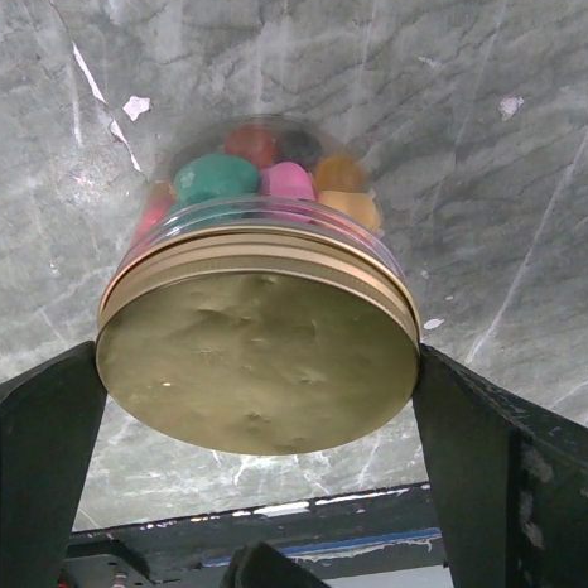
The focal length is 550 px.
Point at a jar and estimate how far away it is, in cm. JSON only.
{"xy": [256, 345], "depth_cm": 12.8}
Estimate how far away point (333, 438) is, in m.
0.15
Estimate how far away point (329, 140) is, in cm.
17.0
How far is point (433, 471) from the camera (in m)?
0.13
